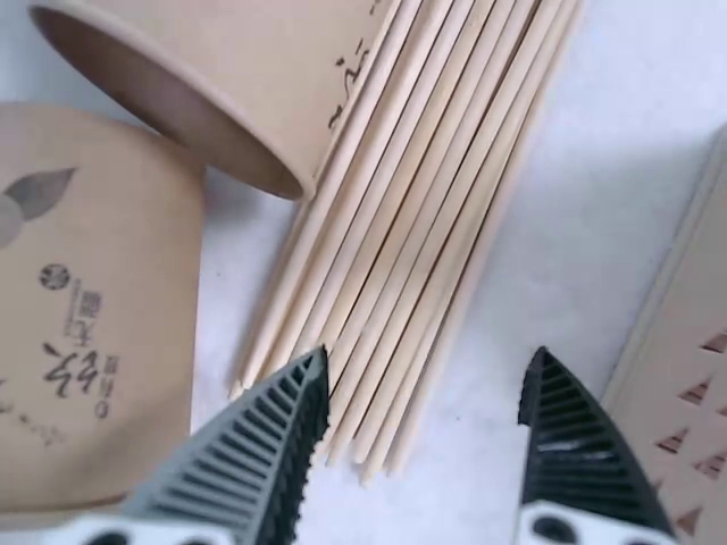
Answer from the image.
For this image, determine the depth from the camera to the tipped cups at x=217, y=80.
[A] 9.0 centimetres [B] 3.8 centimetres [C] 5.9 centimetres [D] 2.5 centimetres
A
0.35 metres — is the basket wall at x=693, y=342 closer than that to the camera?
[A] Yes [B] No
A
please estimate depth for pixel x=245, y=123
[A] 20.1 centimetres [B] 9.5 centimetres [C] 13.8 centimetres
B
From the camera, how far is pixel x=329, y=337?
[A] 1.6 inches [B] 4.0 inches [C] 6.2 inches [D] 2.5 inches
C
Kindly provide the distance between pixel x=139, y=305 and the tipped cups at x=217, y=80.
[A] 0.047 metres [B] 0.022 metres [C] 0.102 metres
A
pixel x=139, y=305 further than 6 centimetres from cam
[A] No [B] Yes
B
